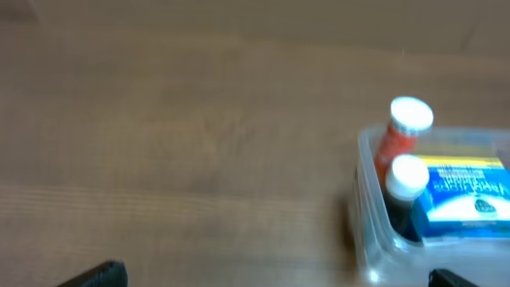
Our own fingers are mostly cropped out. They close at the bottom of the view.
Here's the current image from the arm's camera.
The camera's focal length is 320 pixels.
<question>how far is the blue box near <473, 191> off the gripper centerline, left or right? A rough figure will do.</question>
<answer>184 mm to the right</answer>
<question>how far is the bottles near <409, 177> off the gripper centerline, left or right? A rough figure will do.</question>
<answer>104 mm to the right</answer>
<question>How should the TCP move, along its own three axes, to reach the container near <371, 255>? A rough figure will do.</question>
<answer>83 mm to the right, 113 mm down and 138 mm forward</answer>
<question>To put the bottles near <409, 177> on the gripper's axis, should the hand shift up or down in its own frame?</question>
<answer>down</answer>
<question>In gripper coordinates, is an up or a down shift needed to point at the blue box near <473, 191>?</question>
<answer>down</answer>
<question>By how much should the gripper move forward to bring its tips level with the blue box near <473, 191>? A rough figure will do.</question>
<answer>181 mm</answer>
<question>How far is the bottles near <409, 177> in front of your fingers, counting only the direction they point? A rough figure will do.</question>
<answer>144 mm</answer>
